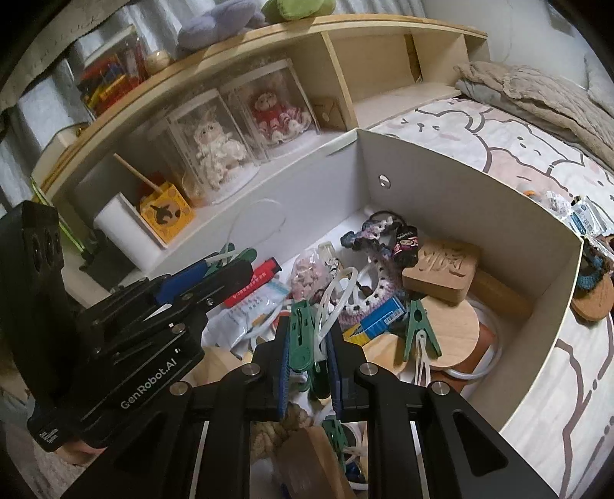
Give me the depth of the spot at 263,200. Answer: Estimated at 23.4 centimetres.
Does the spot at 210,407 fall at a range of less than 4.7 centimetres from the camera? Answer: No.
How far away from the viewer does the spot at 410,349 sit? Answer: Around 16.6 centimetres.
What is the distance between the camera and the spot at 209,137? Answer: Estimated at 40.2 centimetres.
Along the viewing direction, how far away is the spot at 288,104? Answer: Looks like 45.9 centimetres.
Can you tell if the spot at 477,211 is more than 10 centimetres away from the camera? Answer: Yes.
